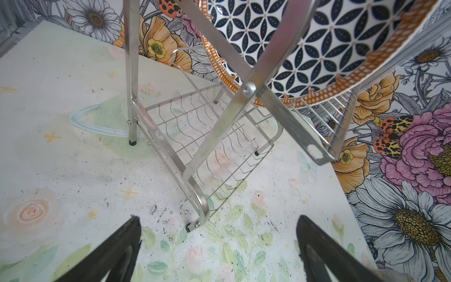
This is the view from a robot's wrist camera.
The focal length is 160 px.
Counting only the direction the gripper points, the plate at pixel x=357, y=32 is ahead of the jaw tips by 9.5 centimetres.
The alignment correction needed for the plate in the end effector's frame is 12.0 centimetres to the right and 10.1 centimetres up.
